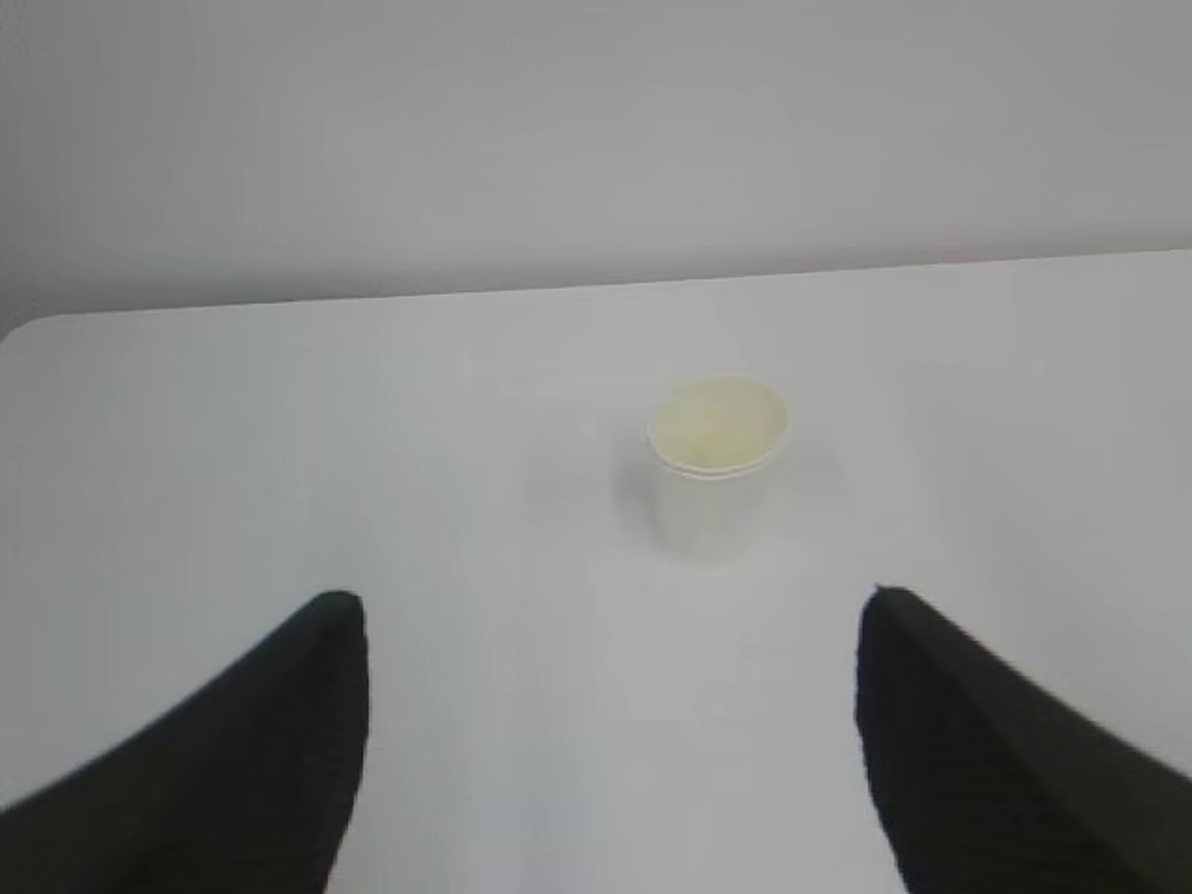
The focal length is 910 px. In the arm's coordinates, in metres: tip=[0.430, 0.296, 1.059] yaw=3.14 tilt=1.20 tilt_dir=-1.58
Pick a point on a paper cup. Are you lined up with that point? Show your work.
Paper cup: at (717, 429)
Where the gripper would land if lowered vertically: below the picture
Offset right in the picture ≈ 0.069 m
Offset up in the picture ≈ 0.296 m
Picture right, in the arm's axes = (cos(yaw), sin(yaw)) = (cos(3.14), sin(3.14)) = (-1.000, 0.002)
Picture up, in the arm's axes = (-sin(yaw), cos(yaw)) = (-0.002, -1.000)
Move = offset right × picture right + offset up × picture up = 0.069 × (-1.000, 0.002) + 0.296 × (-0.002, -1.000) = (-0.070, -0.296) m
Goal = tip + move = (0.430, 0.296) + (-0.070, -0.296) = (0.360, 0.000) m
Distance to move = √((-0.070)² + (-0.296)²) = 0.304 m
Lined up (within 0.02 m)? 0.304 ≥ 0.02, so no
